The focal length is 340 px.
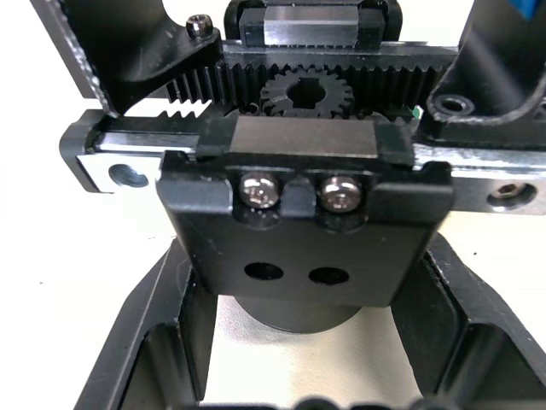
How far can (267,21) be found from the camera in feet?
0.228

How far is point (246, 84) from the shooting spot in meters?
0.076

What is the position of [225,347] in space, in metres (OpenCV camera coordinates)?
(-0.014, 0.041, 0.096)

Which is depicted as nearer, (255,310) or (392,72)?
(392,72)

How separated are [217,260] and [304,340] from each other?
0.157 ft

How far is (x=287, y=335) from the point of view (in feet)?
0.307

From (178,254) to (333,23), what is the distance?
0.057 m

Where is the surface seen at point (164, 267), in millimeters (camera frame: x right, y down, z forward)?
(-23, 14, 70)

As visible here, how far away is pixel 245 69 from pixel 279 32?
1.0cm

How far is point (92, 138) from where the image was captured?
61mm

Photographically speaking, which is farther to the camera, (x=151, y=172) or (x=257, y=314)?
(x=257, y=314)

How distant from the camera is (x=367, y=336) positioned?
9.5cm

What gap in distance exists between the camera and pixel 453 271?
0.066 m

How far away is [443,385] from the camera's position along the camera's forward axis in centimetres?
6.5

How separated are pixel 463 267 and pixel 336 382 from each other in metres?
0.045

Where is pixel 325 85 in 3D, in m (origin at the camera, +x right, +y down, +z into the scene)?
(0.010, -0.022, 0.065)

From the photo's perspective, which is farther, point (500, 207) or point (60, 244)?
point (60, 244)

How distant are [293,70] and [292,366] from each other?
7.5 centimetres

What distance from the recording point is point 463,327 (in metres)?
0.059

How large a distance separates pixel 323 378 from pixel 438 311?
39mm

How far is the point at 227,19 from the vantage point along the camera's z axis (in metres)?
0.078
